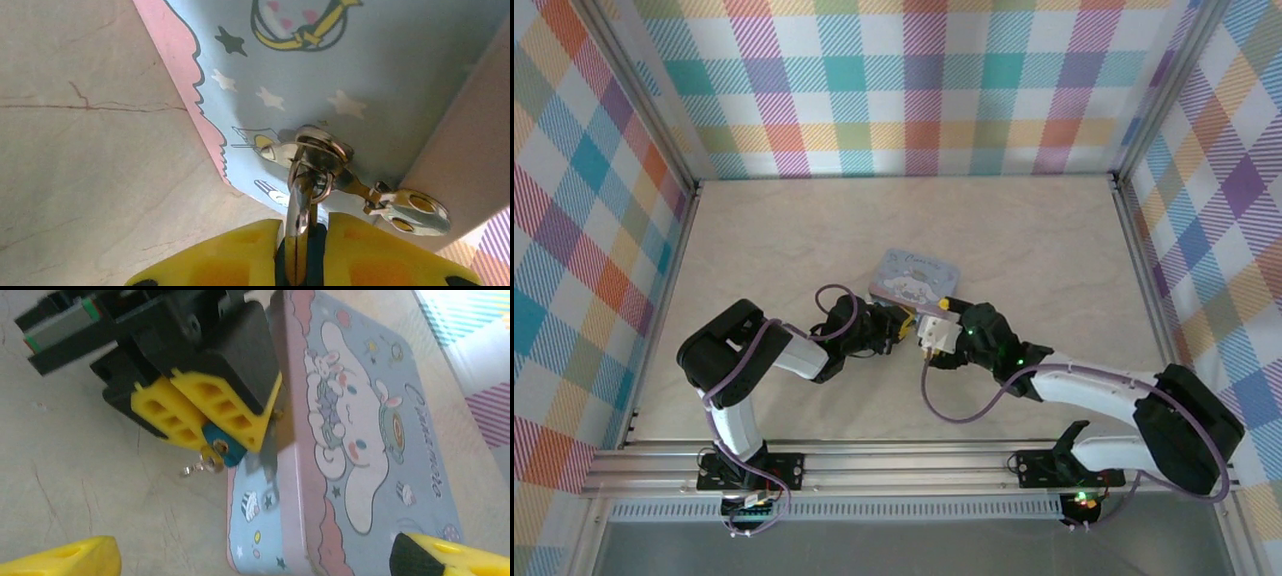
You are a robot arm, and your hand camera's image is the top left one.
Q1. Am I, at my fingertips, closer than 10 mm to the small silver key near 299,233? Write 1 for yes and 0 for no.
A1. 0

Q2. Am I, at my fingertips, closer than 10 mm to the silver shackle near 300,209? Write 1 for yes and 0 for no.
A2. 0

